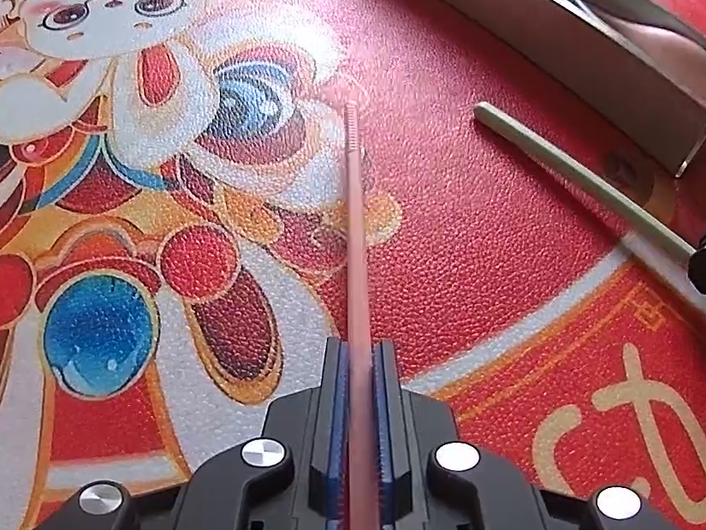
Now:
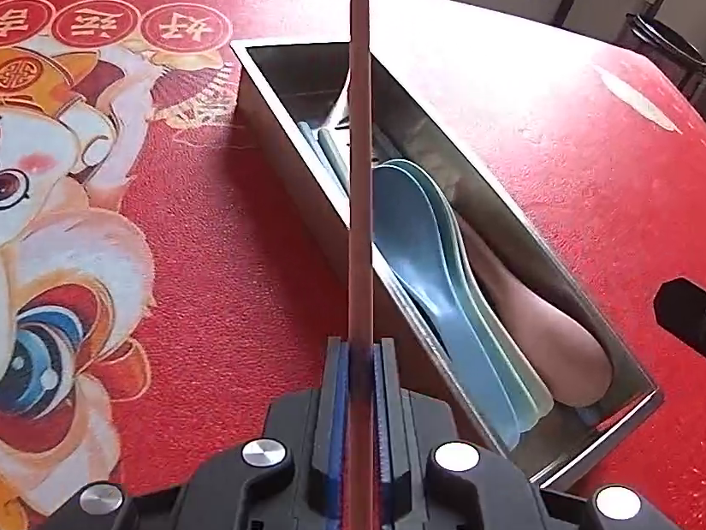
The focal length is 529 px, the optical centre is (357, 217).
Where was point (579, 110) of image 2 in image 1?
out of view
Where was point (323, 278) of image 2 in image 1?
[477, 32]
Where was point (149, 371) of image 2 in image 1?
[364, 90]
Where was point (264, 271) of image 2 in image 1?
[429, 29]
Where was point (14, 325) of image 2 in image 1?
[215, 79]
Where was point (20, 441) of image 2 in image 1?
[253, 157]
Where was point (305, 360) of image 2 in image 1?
[491, 78]
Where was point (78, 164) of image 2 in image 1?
out of view
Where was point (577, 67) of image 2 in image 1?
out of view
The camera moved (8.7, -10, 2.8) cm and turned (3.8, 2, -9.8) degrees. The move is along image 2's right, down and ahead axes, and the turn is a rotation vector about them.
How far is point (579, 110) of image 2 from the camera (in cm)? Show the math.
In image 1: out of view, so can't triangulate
Estimated depth ≈ 45.7 cm
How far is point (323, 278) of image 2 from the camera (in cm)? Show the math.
In image 1: (477, 32)
Lens distortion: too large to triangulate
Estimated depth ≈ 25.1 cm
